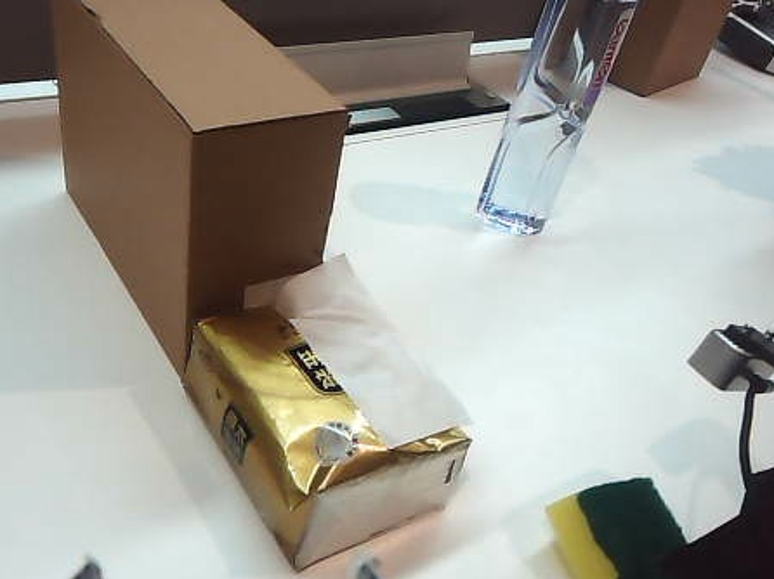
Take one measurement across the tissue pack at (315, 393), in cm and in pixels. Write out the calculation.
Actual size ~ 13.7 cm
Edge pixels: (264, 309), (395, 526)
Size in the image = sqrt((395 - 264)**2 + (526 - 309)**2) = 253 px
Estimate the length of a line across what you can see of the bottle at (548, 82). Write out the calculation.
Actual size ~ 6.0 cm
Edge pixels: (521, 73), (595, 100)
Size in the image = sqrt((595 - 521)**2 + (100 - 73)**2) = 79 px
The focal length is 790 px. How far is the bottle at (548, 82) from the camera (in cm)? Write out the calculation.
Distance = focal length * actual size / size in the image = 790 * 6.0 / 79 = 60.0 cm
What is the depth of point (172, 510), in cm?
40.8
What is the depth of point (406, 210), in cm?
68.6
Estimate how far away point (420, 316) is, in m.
0.57
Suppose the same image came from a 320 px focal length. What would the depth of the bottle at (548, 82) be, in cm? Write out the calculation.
Distance = focal length * actual size / size in the image = 320 * 6.0 / 79 = 24.3 cm
